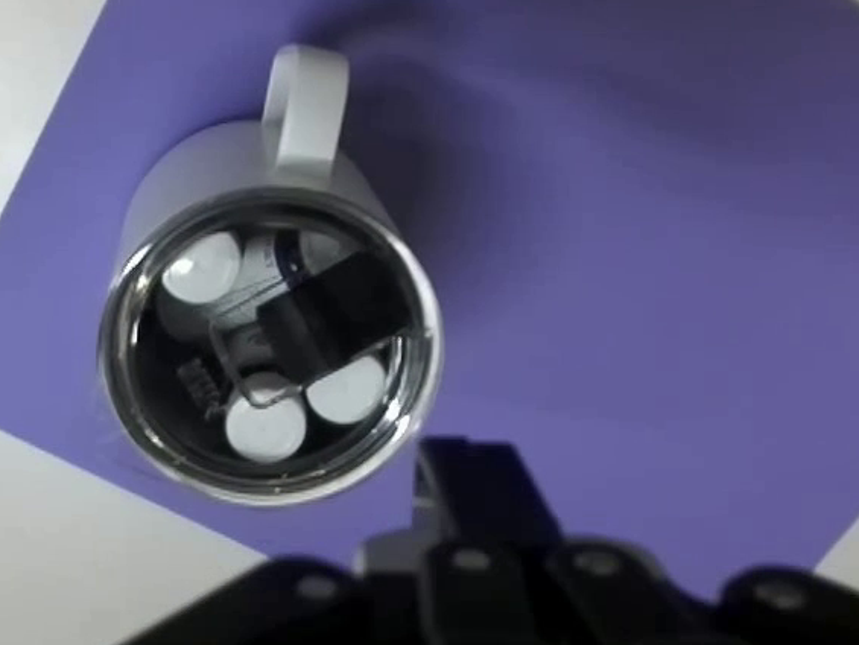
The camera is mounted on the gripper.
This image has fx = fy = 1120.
Does the black slider measure wider than 4.9 centimetres? (yes/no) No.
If the robot picked up the cup, which way would it have to carry it in the image to reach the black slider, down or up? down
Which way does the cup need to move, left or right, to be horizontally centred in the photo? right
